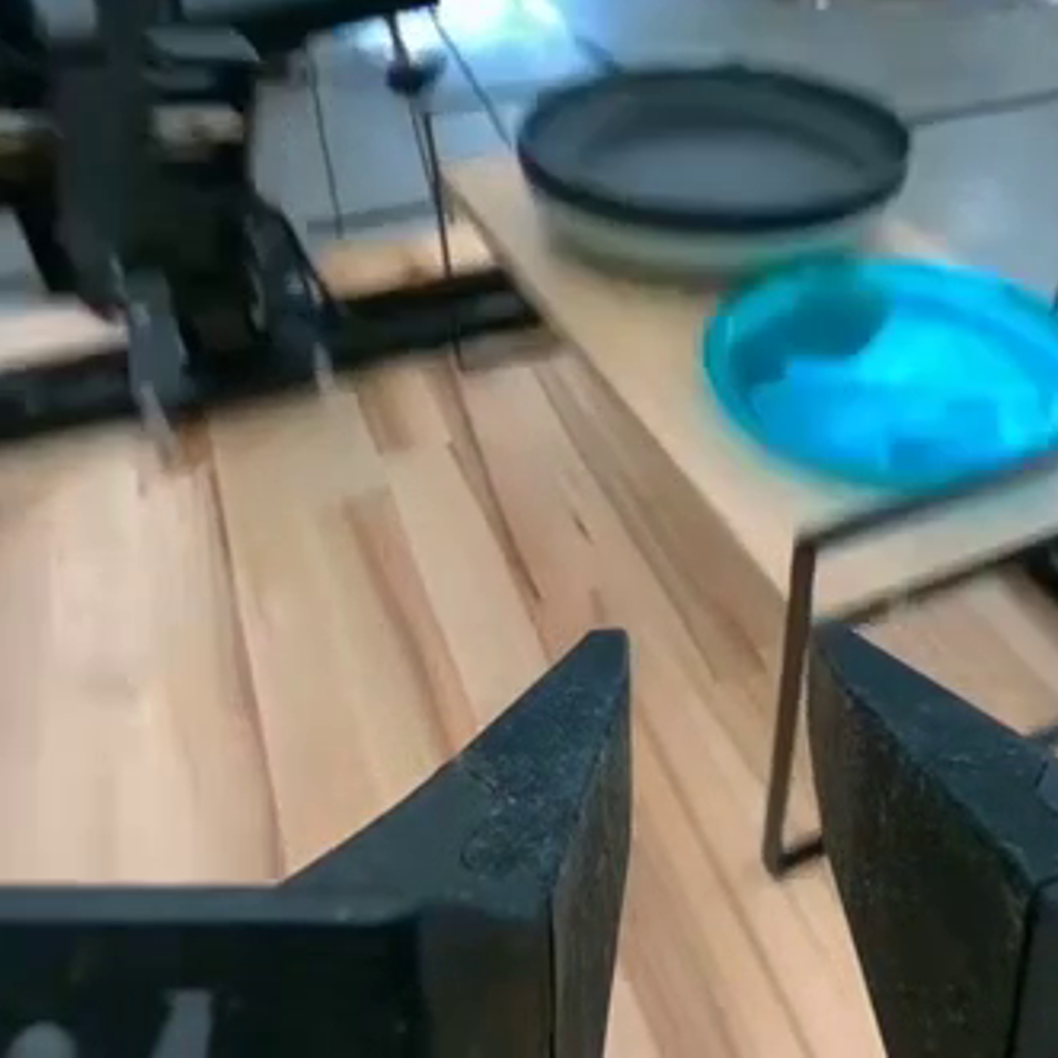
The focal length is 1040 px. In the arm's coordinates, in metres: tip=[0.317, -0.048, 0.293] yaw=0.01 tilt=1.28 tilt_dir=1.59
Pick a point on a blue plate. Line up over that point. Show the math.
Blue plate: at (899, 369)
Where the gripper would land: below the picture
Error right in the picture: about 0.096 m
Error up in the picture: about 0.298 m
Picture right, in the arm's axes = (cos(yaw), sin(yaw)) = (cos(0.01), sin(0.01)) = (1.000, 0.010)
Picture up, in the arm's axes = (-sin(yaw), cos(yaw)) = (-0.010, 1.000)
Move = error right * picture right + error up * picture up = 0.096 * (1.000, 0.010) + 0.298 * (-0.010, 1.000) = (0.093, 0.299) m
New position = tip + move = (0.317, -0.048) + (0.093, 0.299) = (0.410, 0.251) m
Length of the move = sqrt(0.093^2 + 0.299^2) = 0.313 m
Lined up to begin with (within 0.02 m)? 0.313 >= 0.02, so no
